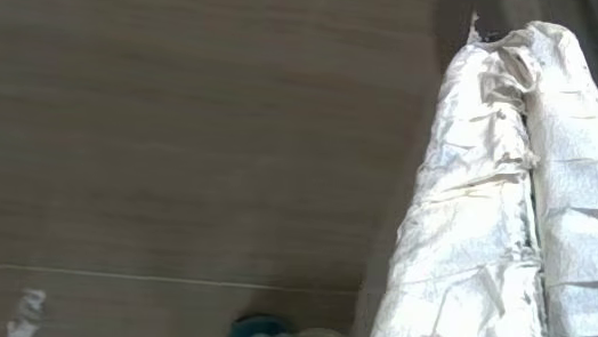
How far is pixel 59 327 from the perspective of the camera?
0.63 meters

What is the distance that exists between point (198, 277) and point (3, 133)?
180 mm

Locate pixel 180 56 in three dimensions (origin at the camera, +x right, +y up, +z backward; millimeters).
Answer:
(-65, 64, -438)

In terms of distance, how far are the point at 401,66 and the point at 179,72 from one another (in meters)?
0.13

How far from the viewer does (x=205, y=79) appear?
450 mm

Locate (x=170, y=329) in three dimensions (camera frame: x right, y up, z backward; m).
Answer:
(-0.099, -0.128, -0.644)

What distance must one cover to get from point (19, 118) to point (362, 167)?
0.688 ft

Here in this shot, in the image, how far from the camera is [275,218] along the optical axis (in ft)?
1.78

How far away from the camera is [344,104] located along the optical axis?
0.47m

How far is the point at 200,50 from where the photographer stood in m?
0.43

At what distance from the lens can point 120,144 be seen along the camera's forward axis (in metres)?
0.49

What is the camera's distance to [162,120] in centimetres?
47.5

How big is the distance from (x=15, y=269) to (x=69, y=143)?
5.37 inches

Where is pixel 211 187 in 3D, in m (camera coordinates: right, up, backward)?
(-0.056, -0.012, -0.521)

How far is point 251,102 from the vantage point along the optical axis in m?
0.46

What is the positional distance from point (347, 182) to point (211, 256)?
0.12m

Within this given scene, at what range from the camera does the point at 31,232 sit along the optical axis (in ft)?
1.80

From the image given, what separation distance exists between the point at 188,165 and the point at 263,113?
0.07 meters
